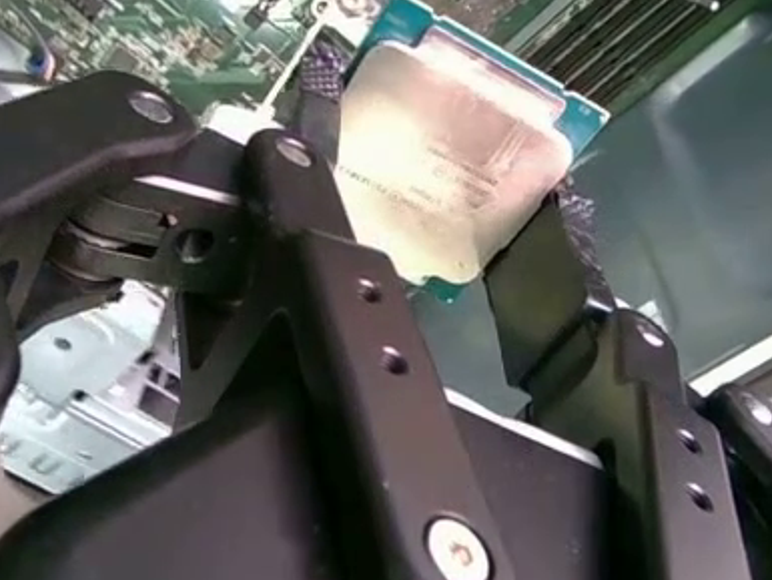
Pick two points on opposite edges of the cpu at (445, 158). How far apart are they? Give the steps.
True span ≈ 4.2 cm
Endpoints: (342, 97), (533, 211)
Apparent span = sqrt((533 - 342)^2 + (211 - 97)^2) = 222 px
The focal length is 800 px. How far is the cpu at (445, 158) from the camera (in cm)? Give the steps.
Distance = focal length * true span / apparent span = 800 * 4.2 / 222 = 15.1 cm
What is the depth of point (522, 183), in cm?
14.6
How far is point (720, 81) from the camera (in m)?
0.30
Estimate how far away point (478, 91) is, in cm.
13.6
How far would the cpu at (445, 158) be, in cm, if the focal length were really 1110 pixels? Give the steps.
Distance = focal length * true span / apparent span = 1110 * 4.2 / 222 = 21.0 cm
